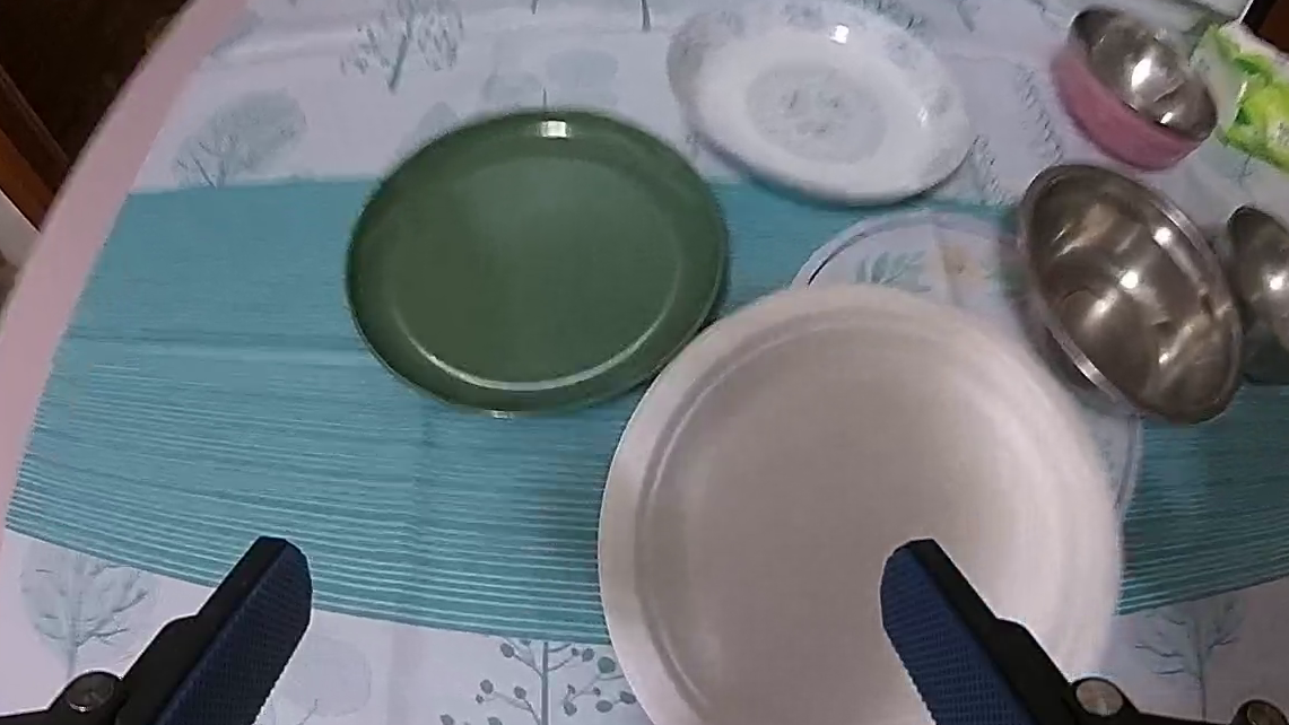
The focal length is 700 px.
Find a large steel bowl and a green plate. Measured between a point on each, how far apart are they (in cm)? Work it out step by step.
Large steel bowl: at (1131, 293), depth ≈ 29.9 cm
Green plate: at (538, 264), depth ≈ 32.6 cm
Offset in the image plane ≈ 32.6 cm
Depth offset = 32.6 - 29.9 = 2.7 cm
Straight-line distance = √(offset in the image plane² + depth offset²) = √(32.6² + 2.7²) = 32.7 cm
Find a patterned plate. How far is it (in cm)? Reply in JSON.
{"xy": [922, 253], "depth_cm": 32.7}
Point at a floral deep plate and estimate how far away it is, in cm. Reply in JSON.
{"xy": [820, 101], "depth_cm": 37.9}
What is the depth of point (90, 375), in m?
0.32
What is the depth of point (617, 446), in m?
0.29
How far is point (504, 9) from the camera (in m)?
0.44
